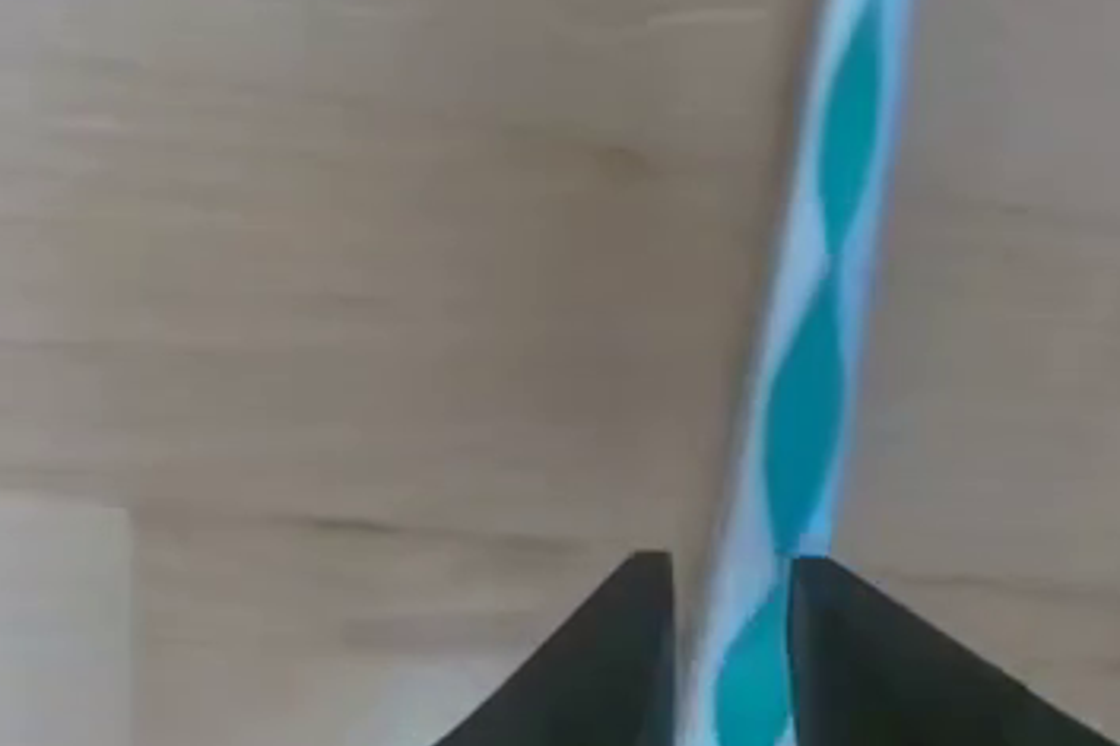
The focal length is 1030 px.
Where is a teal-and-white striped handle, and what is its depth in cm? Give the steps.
Pixel: (804, 392)
Edges: (755, 356), (855, 372)
Apparent size = sqrt((855 - 755)^2 + (372 - 356)^2) = 101 px
Real size: about 1.2 cm
Distance = focal length * real size / apparent size = 1030 * 1.2 / 101 = 12.2 cm
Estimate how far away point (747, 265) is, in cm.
11.8
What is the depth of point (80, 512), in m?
0.120
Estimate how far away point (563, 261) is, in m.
0.115
